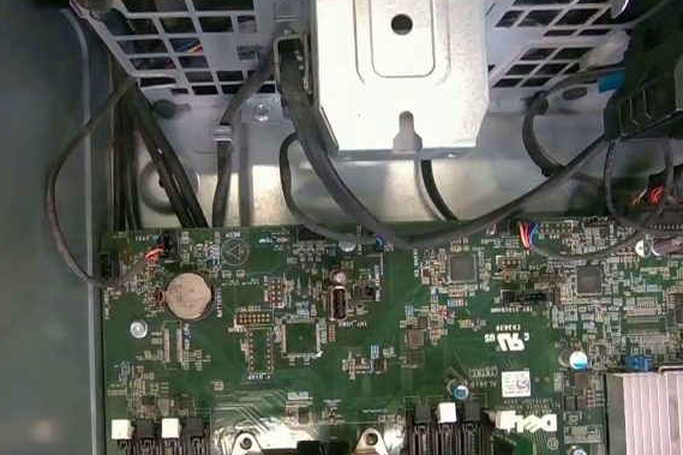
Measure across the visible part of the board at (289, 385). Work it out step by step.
Physical size ≈ 22.4 cm
Endpoints: (106, 385), (604, 385)
Size in pixels = 604 − 106 = 498 px
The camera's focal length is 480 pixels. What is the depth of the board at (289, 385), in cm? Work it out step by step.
Depth = focal length × physical size / size in pixels = 480 × 22.4 / 498 = 21.6 cm
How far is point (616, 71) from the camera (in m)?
0.199
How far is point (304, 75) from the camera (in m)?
0.149
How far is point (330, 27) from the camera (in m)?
0.133
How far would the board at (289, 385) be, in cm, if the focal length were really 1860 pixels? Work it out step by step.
Depth = focal length × physical size / size in pixels = 1860 × 22.4 / 498 = 83.7 cm
